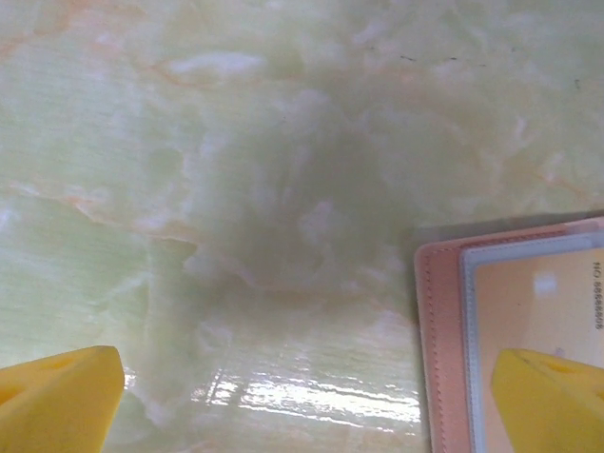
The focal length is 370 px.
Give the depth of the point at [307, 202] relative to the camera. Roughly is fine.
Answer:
It's about 0.13 metres away.
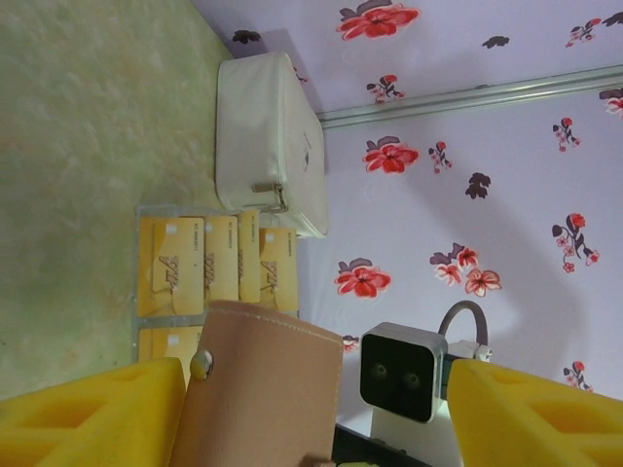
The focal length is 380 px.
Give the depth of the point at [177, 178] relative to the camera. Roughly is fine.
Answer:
It's about 0.41 metres away.
